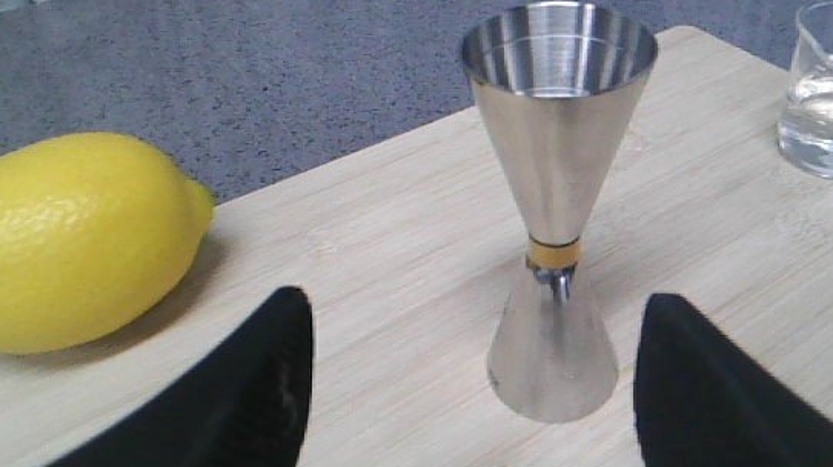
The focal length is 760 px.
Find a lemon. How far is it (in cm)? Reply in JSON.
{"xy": [99, 223], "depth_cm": 23.1}
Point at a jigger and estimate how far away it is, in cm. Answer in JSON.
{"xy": [557, 69], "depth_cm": 19.6}
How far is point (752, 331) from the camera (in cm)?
25.1
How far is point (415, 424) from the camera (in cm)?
22.5
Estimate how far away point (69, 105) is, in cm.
42.4
